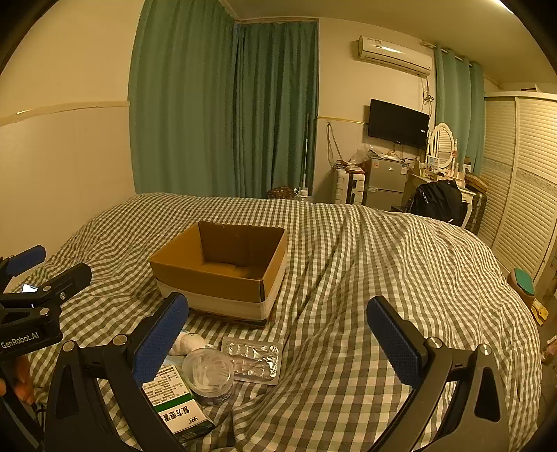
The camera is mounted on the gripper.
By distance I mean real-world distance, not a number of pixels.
Pixel [269, 57] and pixel [236, 69] are 0.40 meters apart.
The depth of pixel [304, 54] is 1.73 meters.
From the viewpoint of this photo, pixel [268, 207] is 0.75 meters away.
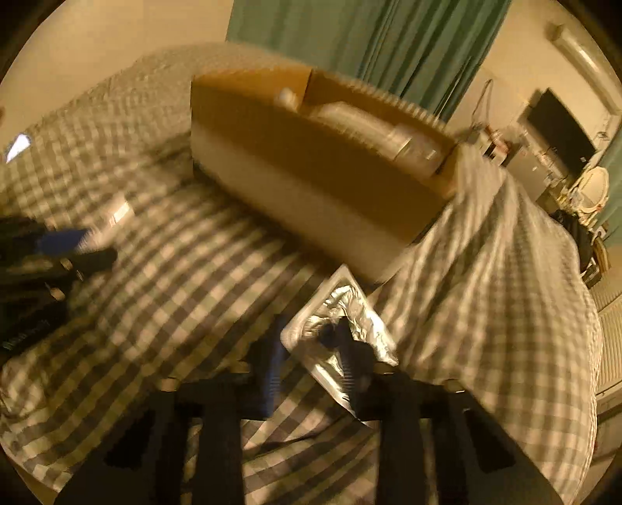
Pixel [244, 395] and pixel [468, 251] are 0.26 meters apart.
The depth of pixel [215, 204] is 0.21 meters.
From the viewpoint of this photo, pixel [468, 251] is 0.23 meters away.
